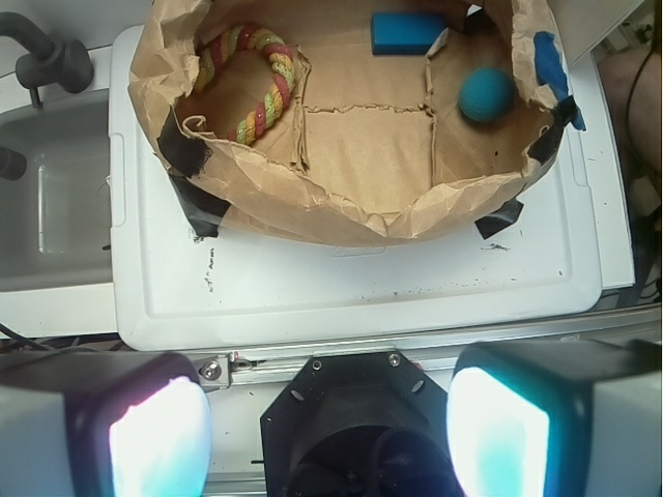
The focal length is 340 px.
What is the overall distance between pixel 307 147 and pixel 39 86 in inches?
9.90

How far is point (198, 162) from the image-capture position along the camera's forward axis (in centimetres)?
16.1

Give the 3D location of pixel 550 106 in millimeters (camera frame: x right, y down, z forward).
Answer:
(116, -73, 159)

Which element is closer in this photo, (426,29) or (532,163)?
(532,163)

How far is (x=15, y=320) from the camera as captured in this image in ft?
0.932

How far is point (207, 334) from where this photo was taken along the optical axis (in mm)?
271

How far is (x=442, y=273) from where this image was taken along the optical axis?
0.885ft

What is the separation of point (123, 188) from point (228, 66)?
0.136 metres

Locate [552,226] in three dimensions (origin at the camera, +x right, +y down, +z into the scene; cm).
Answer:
(19.6, -2.3, 27.2)

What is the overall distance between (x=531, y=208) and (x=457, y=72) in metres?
0.128

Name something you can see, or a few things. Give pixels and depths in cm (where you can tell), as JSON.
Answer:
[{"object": "multicolored rope", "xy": [254, 84]}, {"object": "brown paper bag", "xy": [341, 212]}, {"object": "white tray", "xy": [363, 299], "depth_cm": 26.9}]

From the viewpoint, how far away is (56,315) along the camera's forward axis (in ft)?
0.928

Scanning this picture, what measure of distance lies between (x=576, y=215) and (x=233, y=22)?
324mm

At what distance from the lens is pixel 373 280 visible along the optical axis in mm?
270

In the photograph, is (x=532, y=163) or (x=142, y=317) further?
(x=142, y=317)

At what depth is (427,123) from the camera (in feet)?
0.900

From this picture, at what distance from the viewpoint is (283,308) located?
271mm
